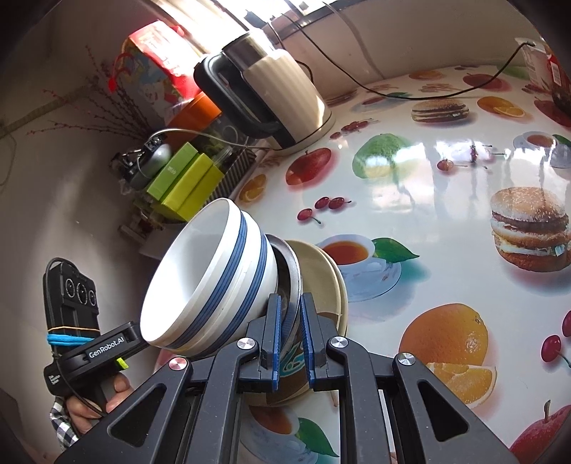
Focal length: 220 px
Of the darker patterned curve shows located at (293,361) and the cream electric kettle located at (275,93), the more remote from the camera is the cream electric kettle.
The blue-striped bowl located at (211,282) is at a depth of 3.7 in.
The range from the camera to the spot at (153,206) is 22.4 in.
